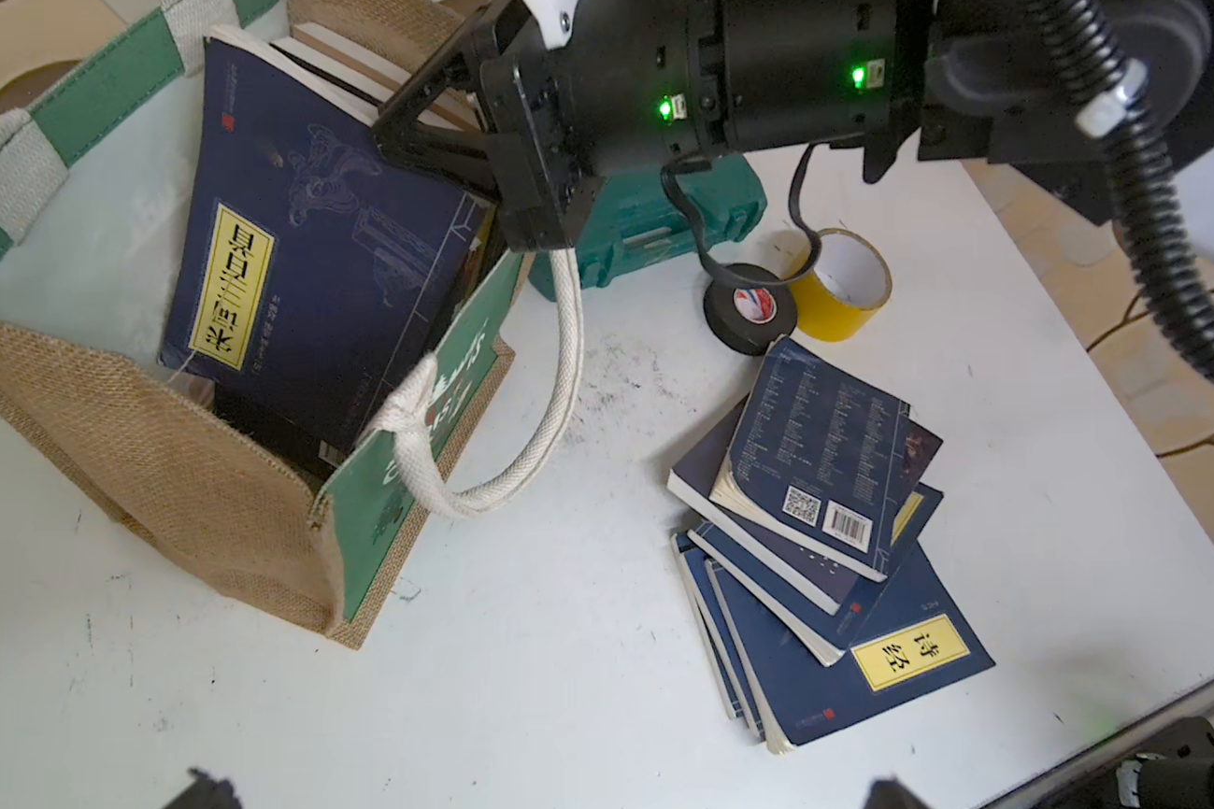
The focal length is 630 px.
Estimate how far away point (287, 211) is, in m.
0.322
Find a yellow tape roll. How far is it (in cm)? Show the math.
Pixel: (842, 295)
Edges: (812, 273), (877, 310)
Size in pixels = √((877 − 812)² + (310 − 273)²) = 75 px
True size ≈ 6.8 cm
Distance from the camera = focal length × true size ÷ size in pixels = 630 × 6.8 ÷ 75 = 57.1 cm
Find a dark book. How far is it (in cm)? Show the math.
Pixel: (331, 245)
Edges: (221, 387), (364, 105)
Size in pixels = √((364 − 221)² + (387 − 105)²) = 316 px
True size ≈ 17.3 cm
Distance from the camera = focal length × true size ÷ size in pixels = 630 × 17.3 ÷ 316 = 34.5 cm
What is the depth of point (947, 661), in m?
0.454
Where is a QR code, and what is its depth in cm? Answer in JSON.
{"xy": [798, 505], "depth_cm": 45.6}
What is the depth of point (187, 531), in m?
0.301
